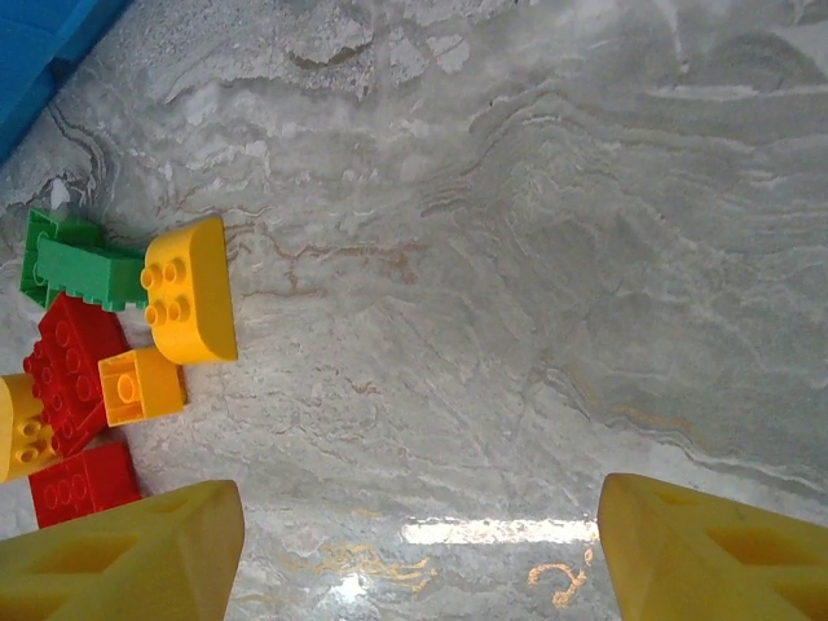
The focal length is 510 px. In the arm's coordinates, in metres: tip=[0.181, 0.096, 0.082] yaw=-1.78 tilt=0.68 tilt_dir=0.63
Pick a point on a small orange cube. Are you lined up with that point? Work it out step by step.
Small orange cube: pixel (140, 383)
Where the gripper would land if lowered straight down: (541, 423)
Error right in the image ≈ -0.171 m
Error up in the image ≈ 0.006 m
Image right, in the arm's axes = (cos(yaw), sin(yaw)) = (cos(-1.78), sin(-1.78)) = (-0.208, -0.978)
Image up, in the arm's axes = (-sin(yaw), cos(yaw)) = (0.978, -0.208)
Move = error right * image right + error up * image up = -0.171 * (-0.208, -0.978) + 0.006 * (0.978, -0.208) = (0.041, 0.166) m
Goal = tip + move = (0.181, 0.096) + (0.041, 0.166) = (0.222, 0.262) m
Distance to move = sqrt(0.041^2 + 0.166^2) = 0.171 m
Lined up (within 0.02 m)? 0.171 >= 0.02, so no
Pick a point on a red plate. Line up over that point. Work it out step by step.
Red plate: pixel (65, 356)
Where the gripper would land if lowered straight down: (541, 423)
Error right in the image ≈ -0.247 m
Error up in the image ≈ 0.015 m
Image right, in the arm's axes = (cos(yaw), sin(yaw)) = (cos(-1.78), sin(-1.78)) = (-0.208, -0.978)
Image up, in the arm's axes = (-sin(yaw), cos(yaw)) = (0.978, -0.208)
Move = error right * image right + error up * image up = -0.247 * (-0.208, -0.978) + 0.015 * (0.978, -0.208) = (0.066, 0.238) m
Goal = tip + move = (0.181, 0.096) + (0.066, 0.238) = (0.247, 0.334) m
Distance to move = sqrt(0.066^2 + 0.238^2) = 0.247 m
Lined up before the move (within 0.02 m)? 0.247 >= 0.02, so no
